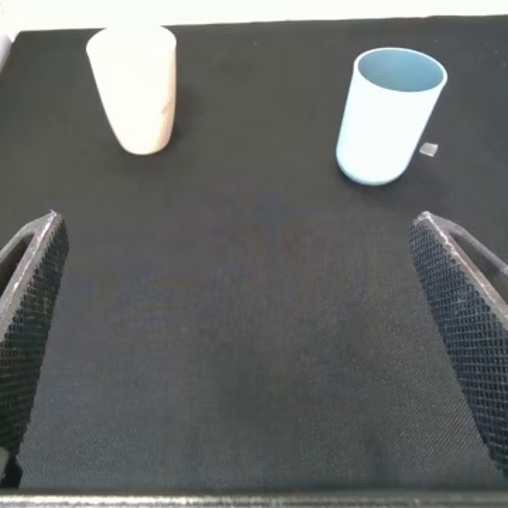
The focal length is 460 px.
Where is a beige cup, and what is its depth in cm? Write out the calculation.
Location: (124, 76)
Endpoints: (131, 27), (131, 153)
Span in the image = 153 - 27 = 126 px
Real span ~ 11.5 cm
Distance = focal length * real span / span in the image = 460 * 11.5 / 126 = 42.0 cm
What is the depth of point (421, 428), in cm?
27.8
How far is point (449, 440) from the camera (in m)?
0.273
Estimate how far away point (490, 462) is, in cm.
26.5
